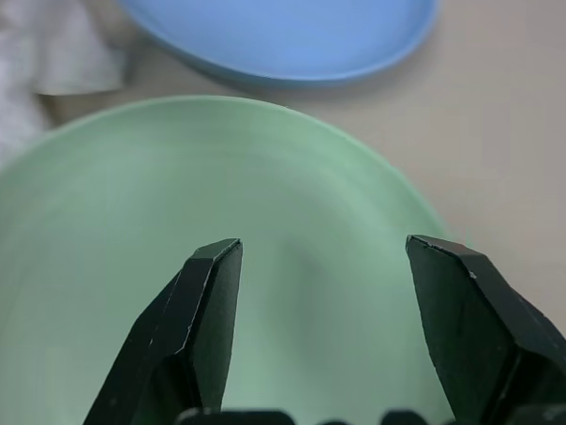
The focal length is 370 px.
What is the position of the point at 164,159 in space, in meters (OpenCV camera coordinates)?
(-0.052, -0.023, 0.160)

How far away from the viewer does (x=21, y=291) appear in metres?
0.130

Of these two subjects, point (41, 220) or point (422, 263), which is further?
point (41, 220)

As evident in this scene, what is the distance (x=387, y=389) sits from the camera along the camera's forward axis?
13.7 centimetres

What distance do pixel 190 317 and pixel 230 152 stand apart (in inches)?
4.36

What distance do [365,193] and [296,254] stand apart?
0.140 ft

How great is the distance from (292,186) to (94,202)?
82 mm

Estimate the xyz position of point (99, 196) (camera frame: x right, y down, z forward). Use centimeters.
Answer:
(-7.4, -0.6, 14.7)

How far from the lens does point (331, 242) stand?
6.26 inches

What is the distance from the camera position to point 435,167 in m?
0.182

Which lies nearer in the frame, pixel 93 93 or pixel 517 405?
pixel 517 405

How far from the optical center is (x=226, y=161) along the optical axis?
16.5 centimetres

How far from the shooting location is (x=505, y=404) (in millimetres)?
65

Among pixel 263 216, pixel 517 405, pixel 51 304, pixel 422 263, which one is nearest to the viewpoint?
pixel 517 405

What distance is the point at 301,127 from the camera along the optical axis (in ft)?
0.555

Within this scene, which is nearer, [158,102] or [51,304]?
[51,304]

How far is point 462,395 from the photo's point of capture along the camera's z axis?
73mm

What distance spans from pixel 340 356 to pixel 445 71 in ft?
0.553

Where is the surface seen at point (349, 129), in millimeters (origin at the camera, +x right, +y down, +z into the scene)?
(32, -41, 182)

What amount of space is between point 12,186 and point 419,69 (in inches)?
8.07

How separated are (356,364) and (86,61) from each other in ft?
0.594

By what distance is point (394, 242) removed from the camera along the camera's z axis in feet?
0.529

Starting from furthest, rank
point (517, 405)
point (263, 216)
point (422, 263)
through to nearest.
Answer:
point (263, 216)
point (422, 263)
point (517, 405)
